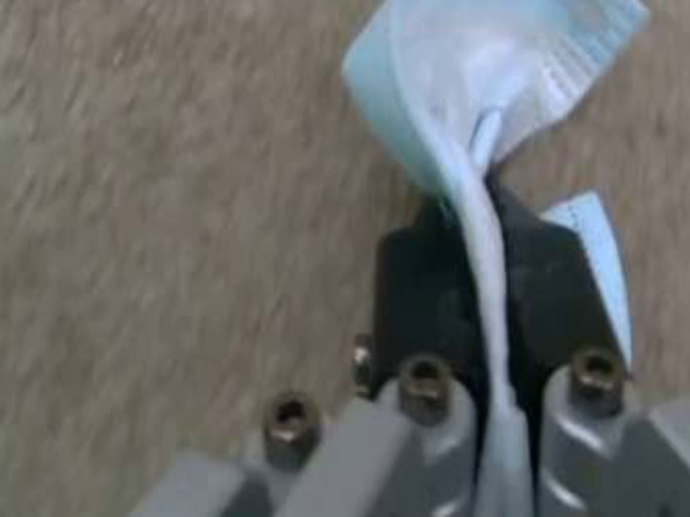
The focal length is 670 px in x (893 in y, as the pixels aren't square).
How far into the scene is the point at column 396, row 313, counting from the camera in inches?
approximately 4.3 in
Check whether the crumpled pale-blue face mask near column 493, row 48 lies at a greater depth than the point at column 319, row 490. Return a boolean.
true
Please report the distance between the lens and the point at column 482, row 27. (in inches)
approximately 5.5 in
